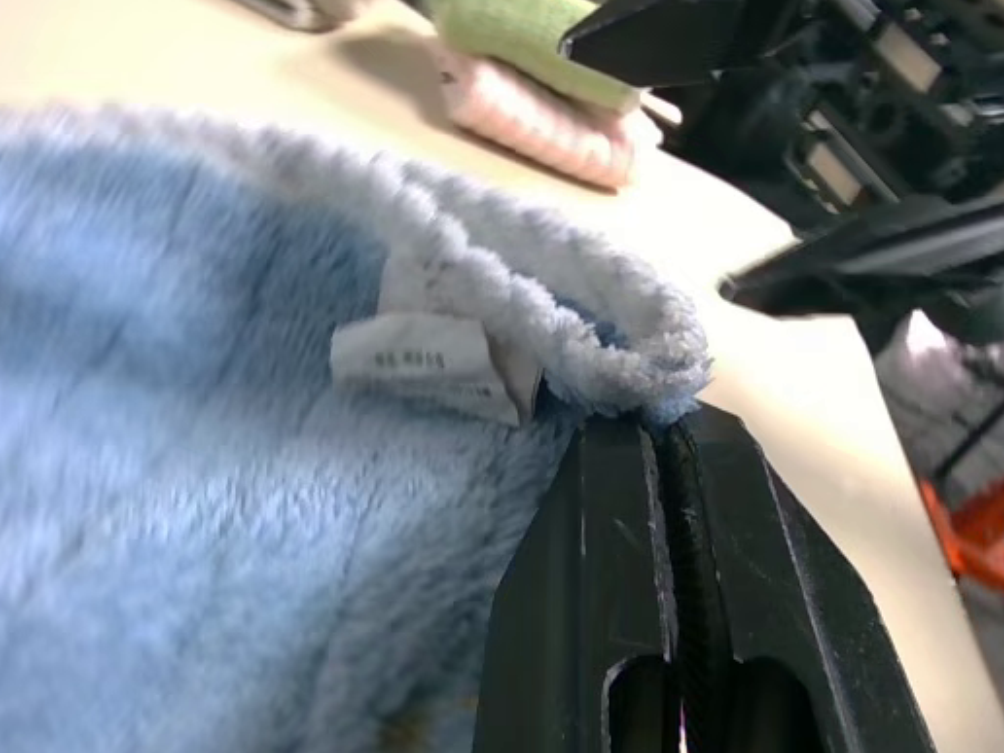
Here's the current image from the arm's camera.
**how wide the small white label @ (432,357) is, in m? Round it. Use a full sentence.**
The real width of the small white label @ (432,357) is roughly 0.01 m.

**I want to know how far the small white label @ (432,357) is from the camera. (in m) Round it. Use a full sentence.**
The small white label @ (432,357) appears at a camera distance of 0.10 m.

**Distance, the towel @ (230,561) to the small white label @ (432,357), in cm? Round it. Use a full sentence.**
distance from the towel @ (230,561) to the small white label @ (432,357) is roughly 3 cm

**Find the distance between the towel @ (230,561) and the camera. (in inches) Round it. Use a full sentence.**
Measured from the camera, the towel @ (230,561) is 4 in away.

